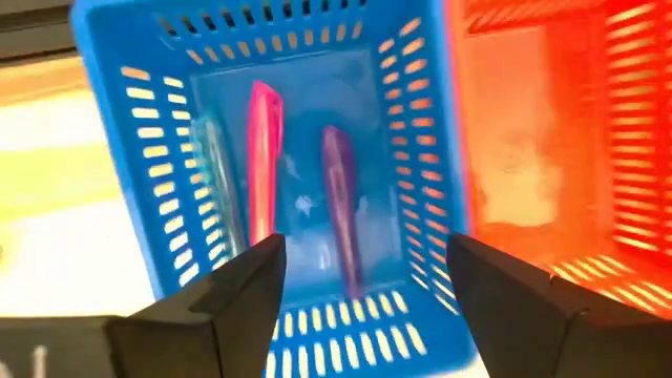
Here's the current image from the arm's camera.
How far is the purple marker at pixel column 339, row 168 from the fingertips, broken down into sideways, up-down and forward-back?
left by 1.0 cm, up by 1.0 cm, forward by 6.1 cm

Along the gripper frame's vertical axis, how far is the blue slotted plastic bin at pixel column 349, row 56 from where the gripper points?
up by 6.1 cm

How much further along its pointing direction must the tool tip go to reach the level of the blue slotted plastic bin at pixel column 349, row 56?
7.6 cm

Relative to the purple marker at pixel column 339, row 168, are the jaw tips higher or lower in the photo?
lower

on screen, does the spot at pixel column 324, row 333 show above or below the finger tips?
below

